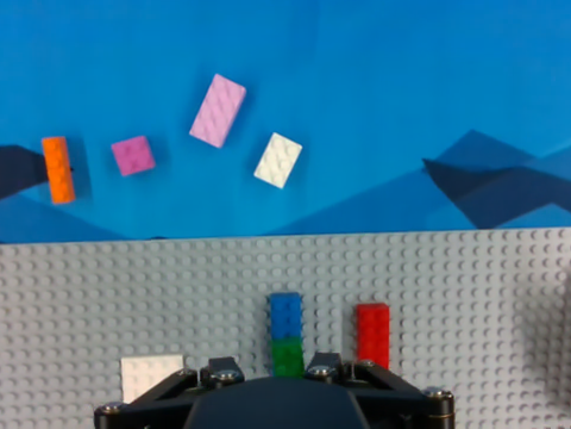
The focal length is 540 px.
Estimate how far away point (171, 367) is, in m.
0.295
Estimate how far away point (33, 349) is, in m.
0.289
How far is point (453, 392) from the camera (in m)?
0.310
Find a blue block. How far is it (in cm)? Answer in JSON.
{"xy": [283, 302], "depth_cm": 28.4}
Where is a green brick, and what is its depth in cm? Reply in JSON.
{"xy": [287, 347], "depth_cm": 28.3}
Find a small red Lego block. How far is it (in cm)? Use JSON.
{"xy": [374, 315], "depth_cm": 28.9}
